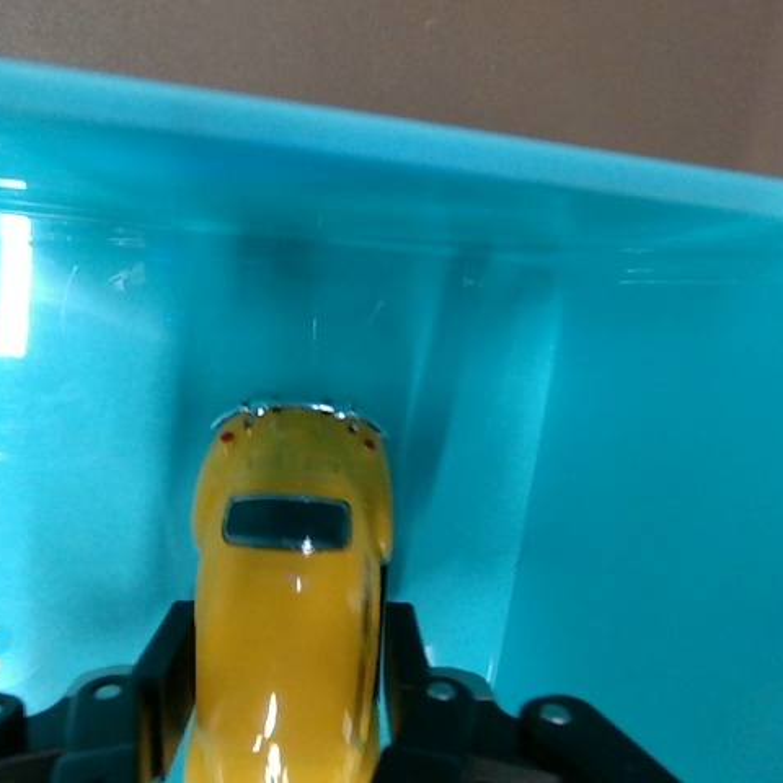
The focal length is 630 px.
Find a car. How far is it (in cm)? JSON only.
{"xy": [292, 498], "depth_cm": 13.0}
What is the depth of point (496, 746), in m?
0.107
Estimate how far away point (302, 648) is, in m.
0.126
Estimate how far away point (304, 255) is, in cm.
16.0
